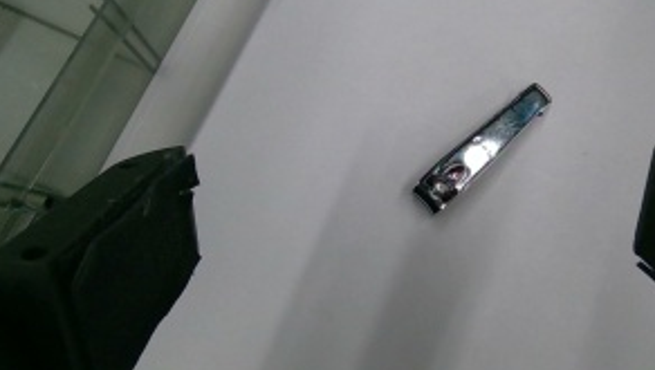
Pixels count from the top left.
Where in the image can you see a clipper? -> 487,149
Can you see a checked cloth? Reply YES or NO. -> NO.
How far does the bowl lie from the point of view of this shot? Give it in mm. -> Not in view.
